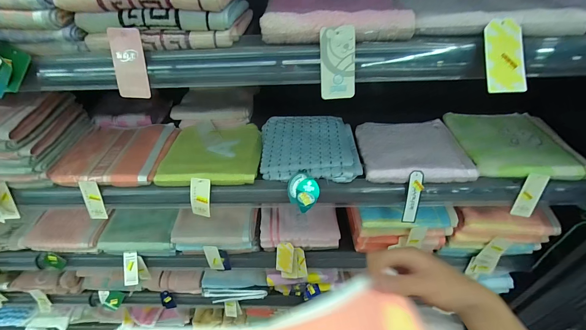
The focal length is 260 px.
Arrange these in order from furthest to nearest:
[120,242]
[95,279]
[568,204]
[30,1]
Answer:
[95,279]
[120,242]
[568,204]
[30,1]

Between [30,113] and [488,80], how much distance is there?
0.698 meters

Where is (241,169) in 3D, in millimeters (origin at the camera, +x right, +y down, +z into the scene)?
(-96, 9, 487)

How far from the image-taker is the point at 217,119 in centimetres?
60.5

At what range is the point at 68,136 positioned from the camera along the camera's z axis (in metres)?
0.548

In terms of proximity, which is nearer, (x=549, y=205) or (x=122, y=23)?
(x=122, y=23)

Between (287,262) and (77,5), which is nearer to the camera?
(77,5)

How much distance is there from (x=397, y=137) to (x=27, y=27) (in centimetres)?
57.0

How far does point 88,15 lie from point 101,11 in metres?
0.022

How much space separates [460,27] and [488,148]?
291mm

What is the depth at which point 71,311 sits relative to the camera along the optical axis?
103.1 centimetres

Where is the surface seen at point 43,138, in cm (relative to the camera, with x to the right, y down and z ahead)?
(-46.5, -4.9, 49.3)

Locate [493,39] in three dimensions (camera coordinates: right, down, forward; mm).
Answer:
(218, -136, 287)

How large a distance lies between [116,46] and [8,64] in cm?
14.0

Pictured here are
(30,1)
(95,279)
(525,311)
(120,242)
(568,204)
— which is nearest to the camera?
(30,1)

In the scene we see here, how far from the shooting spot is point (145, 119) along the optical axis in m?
0.627

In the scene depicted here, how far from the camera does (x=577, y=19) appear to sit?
28.6 centimetres

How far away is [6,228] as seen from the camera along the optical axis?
2.391ft

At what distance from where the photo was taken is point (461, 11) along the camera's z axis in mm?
315

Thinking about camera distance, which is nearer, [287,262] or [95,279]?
[287,262]

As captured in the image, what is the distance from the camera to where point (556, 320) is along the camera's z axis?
71.5cm

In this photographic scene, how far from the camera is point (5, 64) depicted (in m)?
0.323

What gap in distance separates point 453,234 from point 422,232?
0.251 ft
